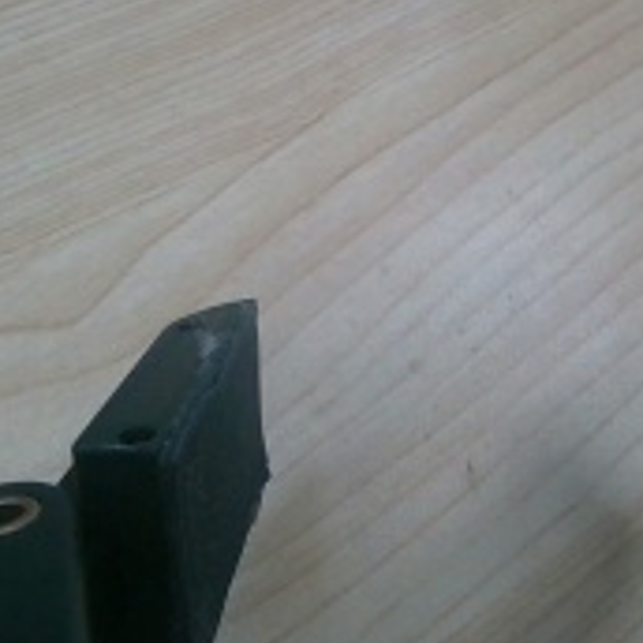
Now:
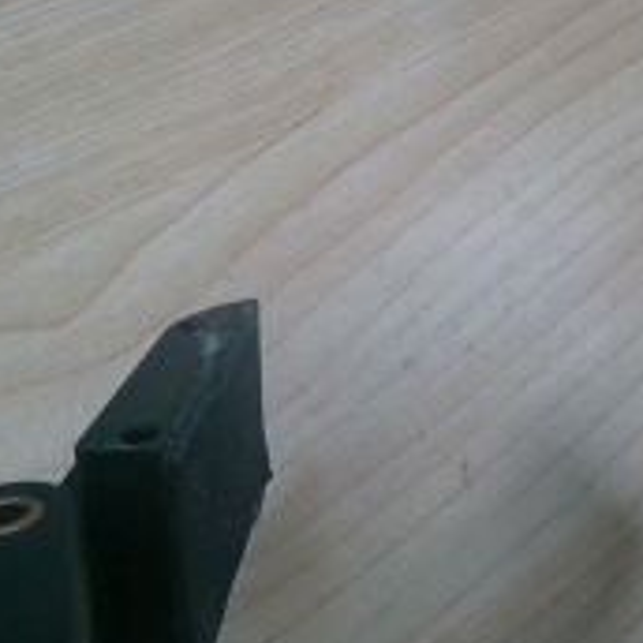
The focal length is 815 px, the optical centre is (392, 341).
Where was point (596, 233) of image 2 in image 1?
[600, 237]
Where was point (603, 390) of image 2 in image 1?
[608, 393]
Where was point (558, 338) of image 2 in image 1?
[563, 341]
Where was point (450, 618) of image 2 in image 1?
[455, 619]
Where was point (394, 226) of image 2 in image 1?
[400, 229]
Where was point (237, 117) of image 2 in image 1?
[244, 120]
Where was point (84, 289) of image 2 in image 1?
[91, 290]
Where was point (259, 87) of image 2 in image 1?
[266, 91]
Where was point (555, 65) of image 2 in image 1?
[560, 70]
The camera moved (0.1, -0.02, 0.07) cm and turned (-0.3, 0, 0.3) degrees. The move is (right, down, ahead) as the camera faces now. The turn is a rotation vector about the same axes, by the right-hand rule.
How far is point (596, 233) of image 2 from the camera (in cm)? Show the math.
In image 1: (600, 237)
Lens distortion: small
Without the rotation = (600, 237) rotated by (0.3, 0, -0.3) degrees = (600, 232)
Shift in x = 600 - 596 = 4 px, too small to triangulate
Depth: about 13.9 cm
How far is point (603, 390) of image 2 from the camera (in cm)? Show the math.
In image 1: (608, 393)
Lens distortion: small
Without the rotation = (608, 393) rotated by (0.3, 0, -0.3) degrees = (608, 388)
Shift in x = 608 - 603 = 5 px, too small to triangulate
Depth: about 12.5 cm
